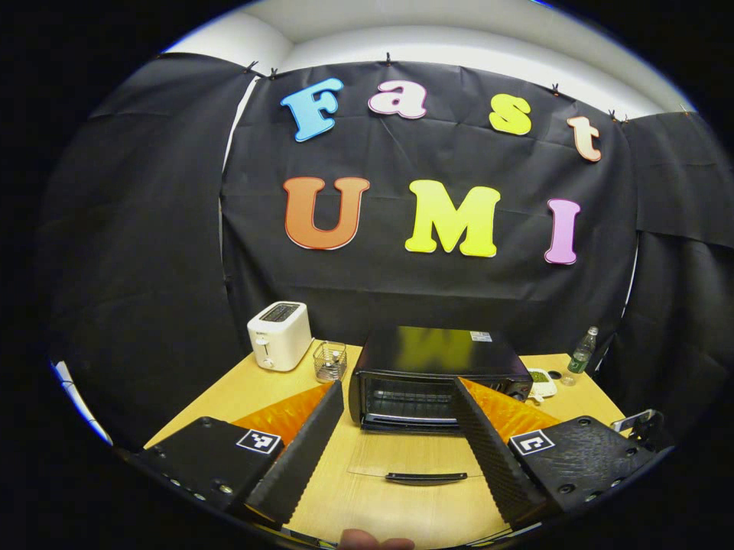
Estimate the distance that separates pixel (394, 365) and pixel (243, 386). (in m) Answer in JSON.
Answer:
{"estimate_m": 0.407}
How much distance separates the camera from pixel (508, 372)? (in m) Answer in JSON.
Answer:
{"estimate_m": 0.327}
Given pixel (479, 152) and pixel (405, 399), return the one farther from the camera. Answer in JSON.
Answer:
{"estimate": "pixel (479, 152)"}
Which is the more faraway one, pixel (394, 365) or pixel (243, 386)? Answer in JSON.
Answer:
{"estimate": "pixel (243, 386)"}
